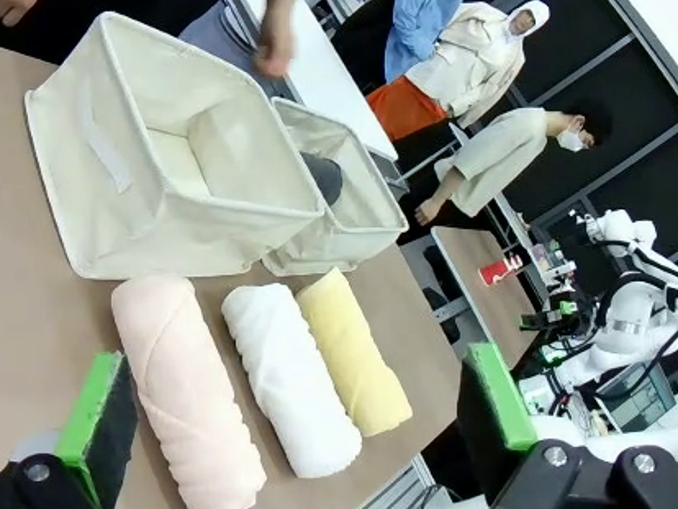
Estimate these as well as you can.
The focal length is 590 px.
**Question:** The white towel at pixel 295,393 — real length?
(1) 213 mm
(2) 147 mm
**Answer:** 1

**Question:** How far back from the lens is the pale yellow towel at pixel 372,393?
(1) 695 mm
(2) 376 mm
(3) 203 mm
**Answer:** 1

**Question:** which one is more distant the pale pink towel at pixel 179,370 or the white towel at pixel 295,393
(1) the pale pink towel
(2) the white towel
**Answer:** 2

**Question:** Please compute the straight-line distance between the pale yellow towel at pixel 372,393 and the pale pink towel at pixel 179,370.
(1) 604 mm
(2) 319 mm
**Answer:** 2

